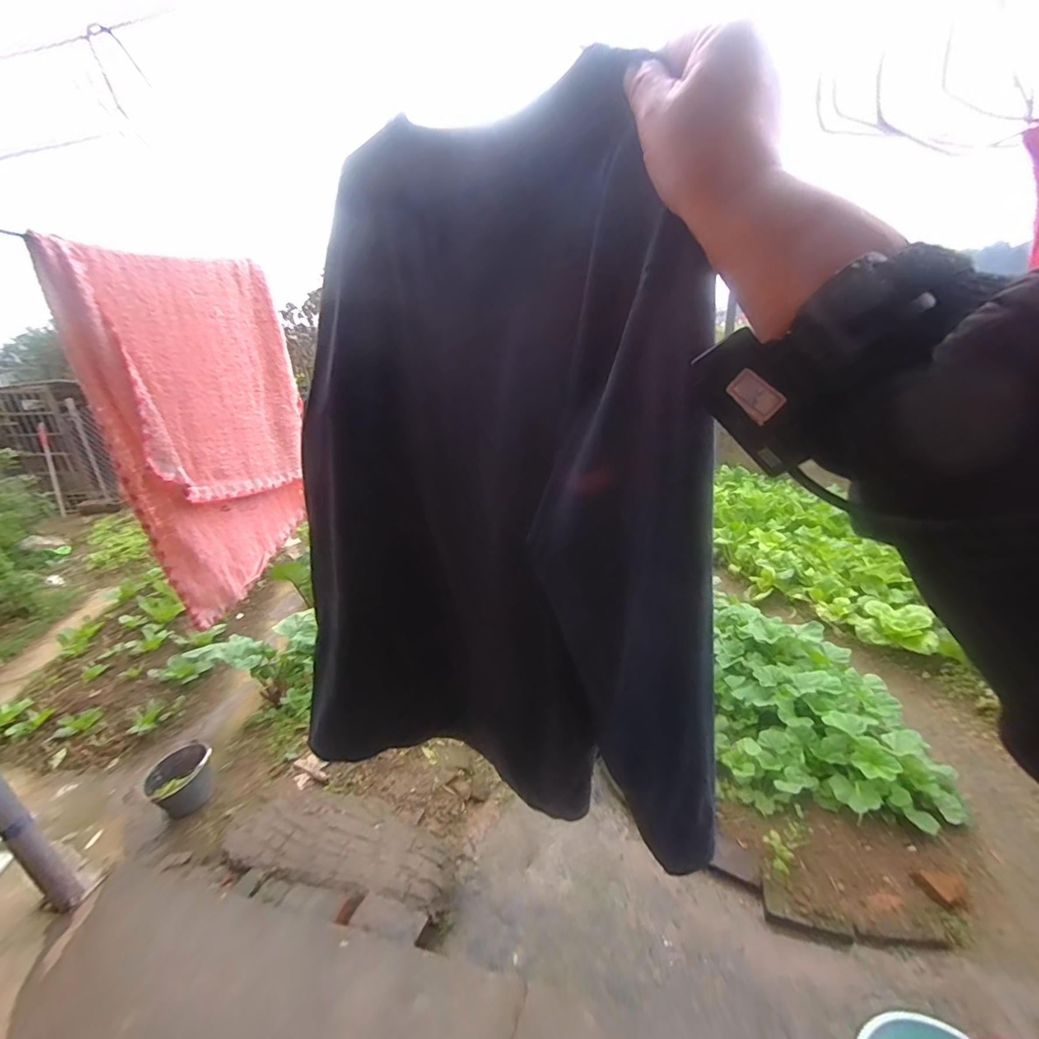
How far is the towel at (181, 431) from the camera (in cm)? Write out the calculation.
Edge pixels: (50, 235), (207, 628)
Actual size: about 56.0 cm
Size in pixels = sqrt((207 - 50)^2 + (628 - 235)^2) = 423 px
Focal length: about 460 px
Distance = focal length * actual size / size in pixels = 460 * 56.0 / 423 = 60.9 cm
